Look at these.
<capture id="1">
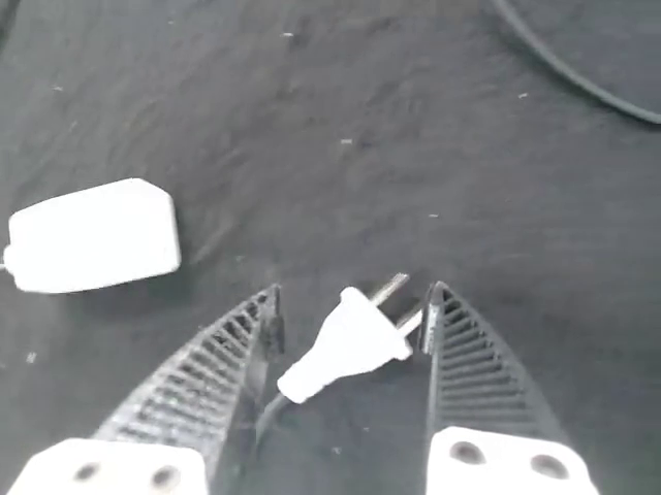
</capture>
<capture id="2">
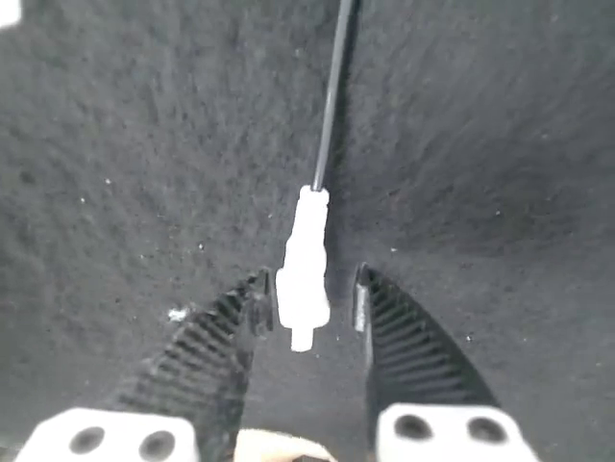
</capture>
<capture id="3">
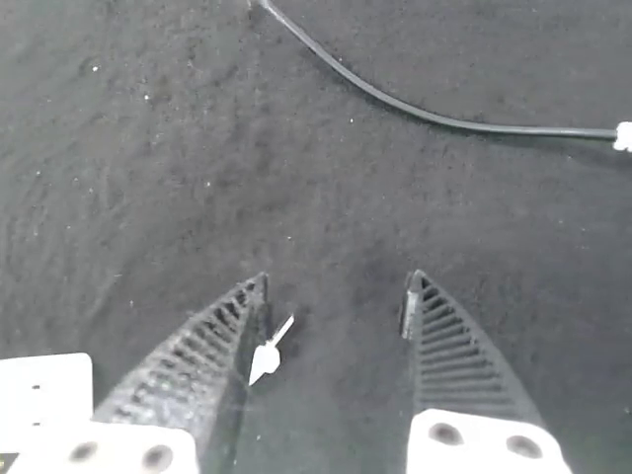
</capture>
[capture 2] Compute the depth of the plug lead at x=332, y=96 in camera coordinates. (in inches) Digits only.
4.4
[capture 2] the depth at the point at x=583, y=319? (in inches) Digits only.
5.6
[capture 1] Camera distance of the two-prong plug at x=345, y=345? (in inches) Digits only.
5.5
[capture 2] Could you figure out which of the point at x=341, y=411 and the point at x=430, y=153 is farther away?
point at x=341, y=411
